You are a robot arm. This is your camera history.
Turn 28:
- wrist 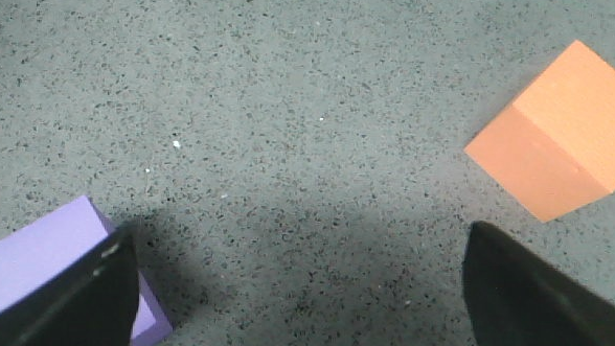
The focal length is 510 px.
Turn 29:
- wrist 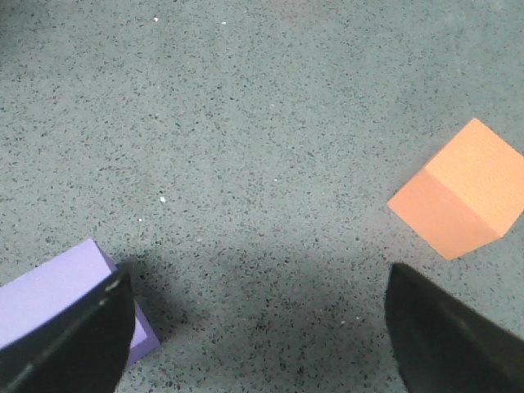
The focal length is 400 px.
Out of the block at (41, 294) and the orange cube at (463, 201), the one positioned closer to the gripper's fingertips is the block.
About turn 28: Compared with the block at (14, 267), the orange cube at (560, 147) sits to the right in the photo.
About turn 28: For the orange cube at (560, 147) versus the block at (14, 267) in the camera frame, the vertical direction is up.
